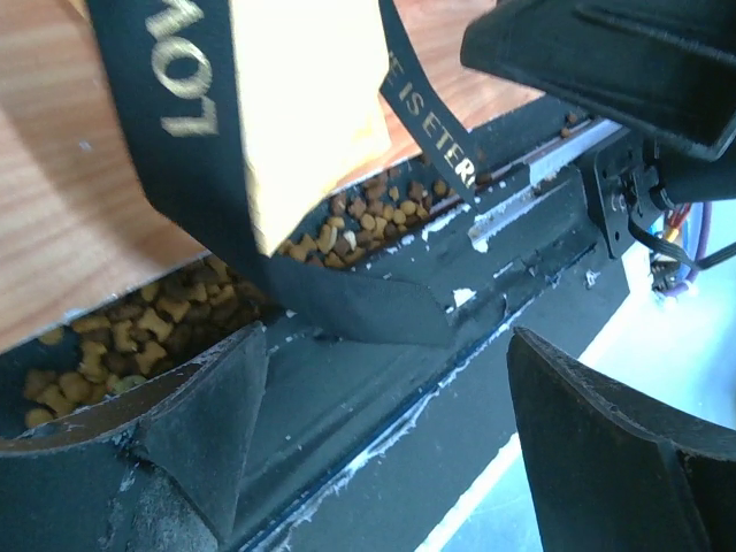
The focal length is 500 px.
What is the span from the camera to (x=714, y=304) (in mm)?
449

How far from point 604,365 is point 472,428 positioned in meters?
0.134

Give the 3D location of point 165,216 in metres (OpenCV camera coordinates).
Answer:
(-0.057, -0.017, 0.143)

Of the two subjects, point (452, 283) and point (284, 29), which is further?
point (452, 283)

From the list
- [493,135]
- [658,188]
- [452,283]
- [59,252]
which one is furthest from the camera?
[658,188]

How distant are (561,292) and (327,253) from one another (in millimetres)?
143

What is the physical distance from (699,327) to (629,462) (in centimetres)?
43.3

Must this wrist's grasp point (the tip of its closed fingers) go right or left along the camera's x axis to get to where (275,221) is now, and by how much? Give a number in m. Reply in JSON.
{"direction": "left", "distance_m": 0.027}

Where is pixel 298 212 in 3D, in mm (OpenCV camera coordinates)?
(-16, -15, 117)

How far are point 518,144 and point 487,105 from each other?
0.045 m

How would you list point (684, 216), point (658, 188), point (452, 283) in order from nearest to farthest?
point (452, 283) < point (658, 188) < point (684, 216)

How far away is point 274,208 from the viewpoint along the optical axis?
112 millimetres

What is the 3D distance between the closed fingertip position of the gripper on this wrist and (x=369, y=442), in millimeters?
58

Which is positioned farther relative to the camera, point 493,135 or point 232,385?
point 493,135

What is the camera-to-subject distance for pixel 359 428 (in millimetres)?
187

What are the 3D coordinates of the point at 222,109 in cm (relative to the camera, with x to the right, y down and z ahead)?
(-2.9, -3.4, 10.2)

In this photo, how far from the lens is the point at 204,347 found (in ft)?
0.527

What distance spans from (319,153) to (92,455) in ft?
0.261

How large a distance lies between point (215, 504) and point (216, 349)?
3.6 cm

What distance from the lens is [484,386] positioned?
0.228m

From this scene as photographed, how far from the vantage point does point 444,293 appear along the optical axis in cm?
21.7

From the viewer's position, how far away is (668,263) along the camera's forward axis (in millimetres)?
363

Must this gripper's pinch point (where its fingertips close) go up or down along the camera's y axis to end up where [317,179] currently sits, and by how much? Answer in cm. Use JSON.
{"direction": "up", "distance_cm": 4.2}

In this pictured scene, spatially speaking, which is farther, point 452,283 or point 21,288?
point 452,283

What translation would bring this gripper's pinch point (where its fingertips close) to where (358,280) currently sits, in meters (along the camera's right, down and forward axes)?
(-0.009, -0.017, 0.037)

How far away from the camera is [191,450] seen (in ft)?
0.307

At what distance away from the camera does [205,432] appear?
100 mm
